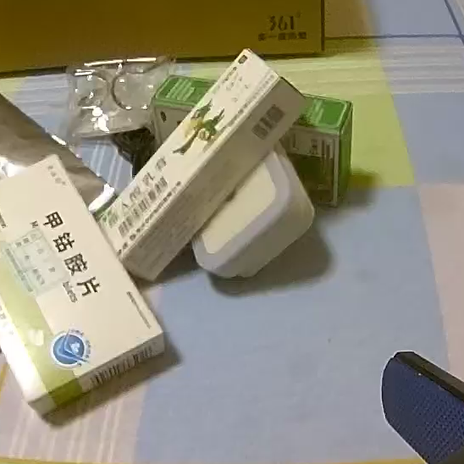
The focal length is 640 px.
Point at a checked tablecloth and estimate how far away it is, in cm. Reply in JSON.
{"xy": [432, 212], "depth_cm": 34.9}
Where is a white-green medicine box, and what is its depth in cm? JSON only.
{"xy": [55, 284], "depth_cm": 30.9}
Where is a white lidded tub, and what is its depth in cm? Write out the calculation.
Pixel: (254, 229)
Edges: (213, 275), (299, 179)
Apparent size = sqrt((299 - 213)^2 + (275 - 179)^2) = 129 px
True size: about 6.5 cm
Distance = focal length * true size / apparent size = 640 * 6.5 / 129 = 32.2 cm
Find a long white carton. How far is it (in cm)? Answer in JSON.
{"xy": [207, 162], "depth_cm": 31.6}
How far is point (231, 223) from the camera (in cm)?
32.2
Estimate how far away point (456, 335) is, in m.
0.291
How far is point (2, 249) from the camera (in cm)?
32.0
